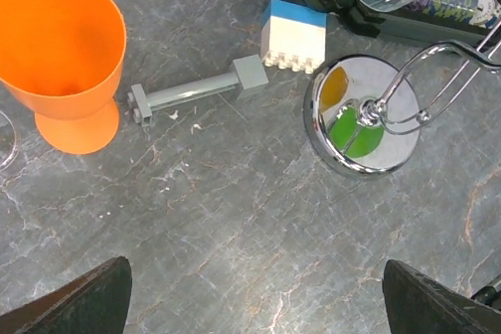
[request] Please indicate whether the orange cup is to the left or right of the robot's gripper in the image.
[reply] left
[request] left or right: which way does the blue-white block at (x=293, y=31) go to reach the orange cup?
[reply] left
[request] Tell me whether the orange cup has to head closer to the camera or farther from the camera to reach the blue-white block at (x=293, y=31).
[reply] farther
